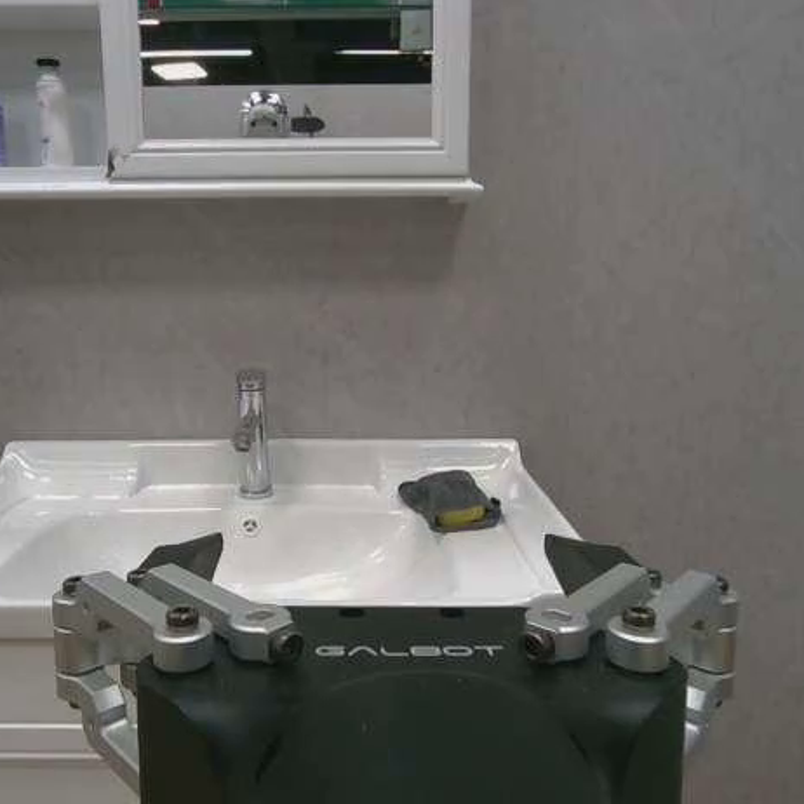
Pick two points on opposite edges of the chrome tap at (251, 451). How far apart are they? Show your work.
Physical span ≈ 19.7 cm
Endpoints: (246, 369), (254, 498)
Apparent span = √((254 - 246)² + (498 - 369)²) = 129 px
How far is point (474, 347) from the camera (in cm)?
105.9
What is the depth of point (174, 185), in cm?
90.7
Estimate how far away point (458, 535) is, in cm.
88.4
